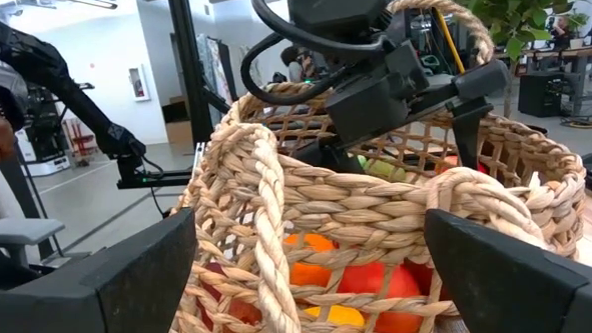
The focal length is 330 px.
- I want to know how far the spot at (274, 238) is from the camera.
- Its depth is about 106 millimetres.
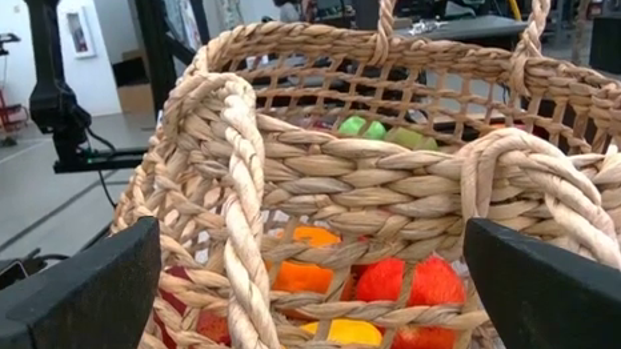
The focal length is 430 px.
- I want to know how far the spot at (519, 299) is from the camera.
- Its depth is about 92 millimetres.
